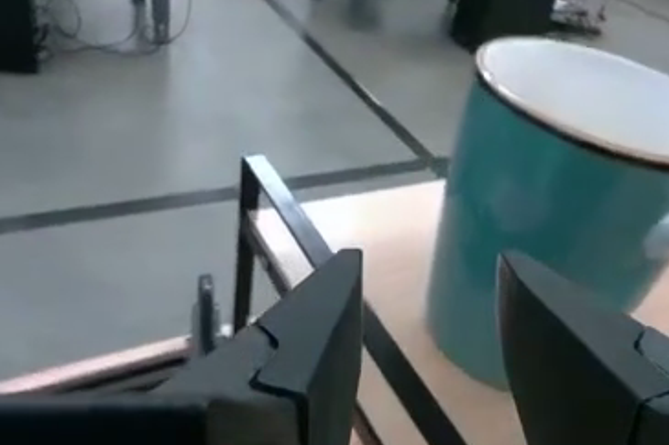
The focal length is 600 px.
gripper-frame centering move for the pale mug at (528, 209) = 0.037 m right / 0.022 m down
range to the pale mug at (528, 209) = 0.196 m
